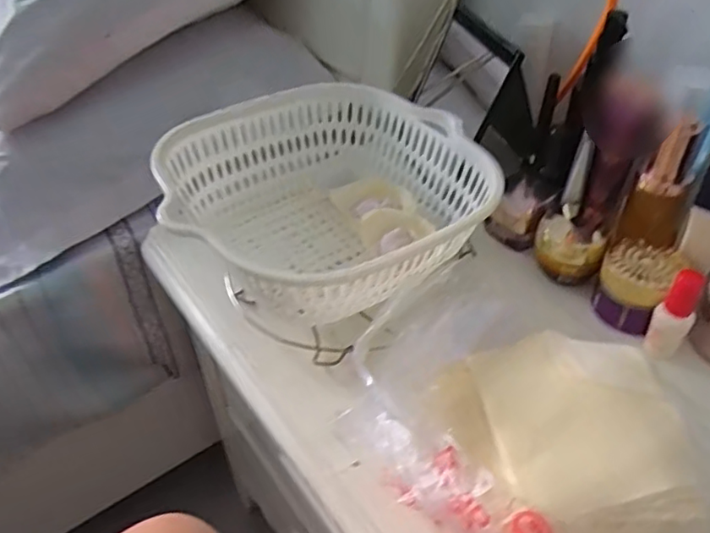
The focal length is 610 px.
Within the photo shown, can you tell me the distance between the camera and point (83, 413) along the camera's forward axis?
624mm

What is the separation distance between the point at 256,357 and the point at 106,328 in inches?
9.58

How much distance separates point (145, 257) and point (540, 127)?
1.185ft

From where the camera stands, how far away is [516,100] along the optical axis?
499mm

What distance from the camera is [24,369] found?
0.56m

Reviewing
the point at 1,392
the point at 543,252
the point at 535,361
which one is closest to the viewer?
the point at 535,361

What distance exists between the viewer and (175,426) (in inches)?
29.78

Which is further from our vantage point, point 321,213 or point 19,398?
point 19,398

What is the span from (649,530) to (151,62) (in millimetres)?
578

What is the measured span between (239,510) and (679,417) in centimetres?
65.5

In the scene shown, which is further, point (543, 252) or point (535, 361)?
point (543, 252)

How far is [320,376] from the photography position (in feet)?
1.33

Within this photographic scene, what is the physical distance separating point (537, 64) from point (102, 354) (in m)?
0.51

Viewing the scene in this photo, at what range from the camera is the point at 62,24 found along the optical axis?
54.7 centimetres

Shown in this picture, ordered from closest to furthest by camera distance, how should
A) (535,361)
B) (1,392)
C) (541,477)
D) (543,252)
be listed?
(541,477) < (535,361) < (543,252) < (1,392)

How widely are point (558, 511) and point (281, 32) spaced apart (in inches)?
24.60

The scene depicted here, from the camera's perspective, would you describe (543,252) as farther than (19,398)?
No

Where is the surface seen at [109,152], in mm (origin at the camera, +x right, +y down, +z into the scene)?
(-245, -113, 604)

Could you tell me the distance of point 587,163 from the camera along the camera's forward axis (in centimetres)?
45.2

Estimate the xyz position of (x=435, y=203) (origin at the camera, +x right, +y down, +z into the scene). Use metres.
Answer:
(0.063, -0.049, 0.471)

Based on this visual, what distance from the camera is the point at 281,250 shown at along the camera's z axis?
47.5 centimetres

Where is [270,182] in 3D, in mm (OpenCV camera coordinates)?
(-72, -72, 518)

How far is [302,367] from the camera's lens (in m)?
0.40
